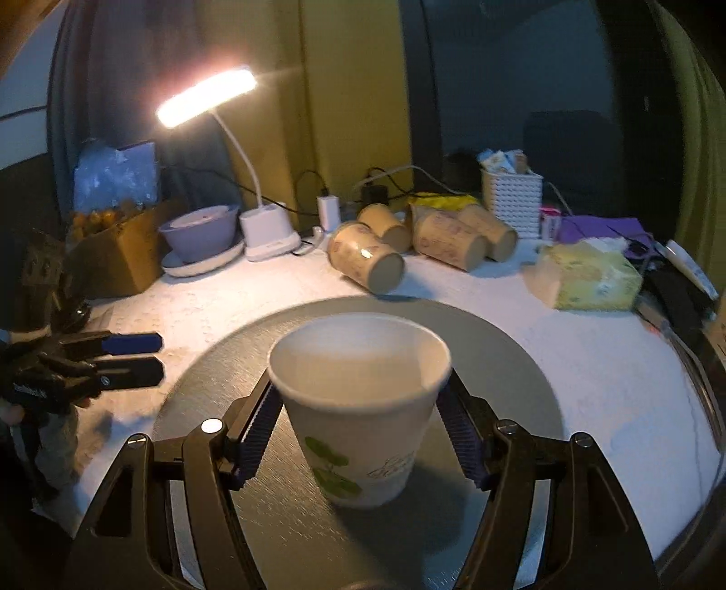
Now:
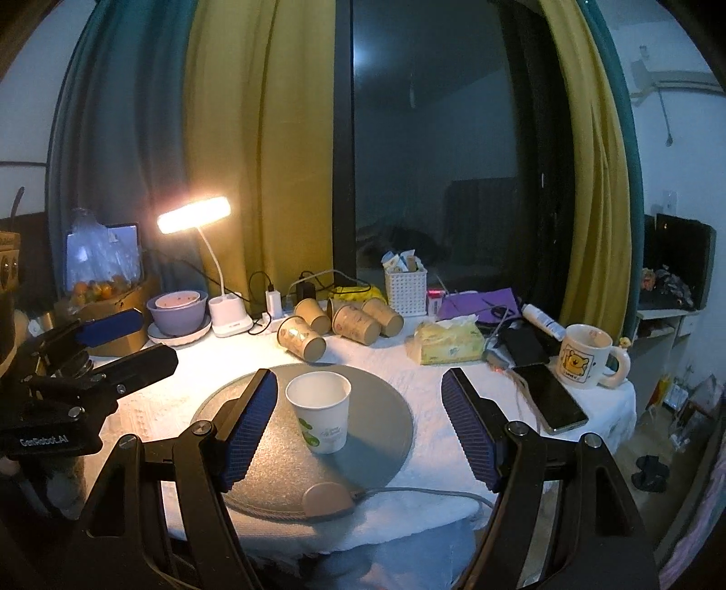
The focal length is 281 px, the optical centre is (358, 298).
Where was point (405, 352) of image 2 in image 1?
[526, 288]
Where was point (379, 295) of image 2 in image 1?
[479, 204]
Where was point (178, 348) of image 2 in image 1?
[197, 279]
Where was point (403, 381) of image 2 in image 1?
[534, 338]
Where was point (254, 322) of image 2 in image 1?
[302, 240]
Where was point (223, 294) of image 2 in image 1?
[260, 205]
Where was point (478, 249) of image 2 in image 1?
[583, 171]
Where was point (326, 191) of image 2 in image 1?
[396, 66]
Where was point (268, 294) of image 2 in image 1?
[321, 200]
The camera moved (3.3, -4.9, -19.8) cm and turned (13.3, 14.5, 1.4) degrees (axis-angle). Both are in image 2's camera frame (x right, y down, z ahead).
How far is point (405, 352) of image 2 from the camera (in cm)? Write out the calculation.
Same point in image 1: (526, 288)
Lens distortion: too large to triangulate
Depth by eye ≈ 53.4 cm
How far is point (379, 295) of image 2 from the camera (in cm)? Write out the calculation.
Same point in image 1: (479, 204)
Lens distortion: too large to triangulate
Depth by eye ≈ 70.5 cm
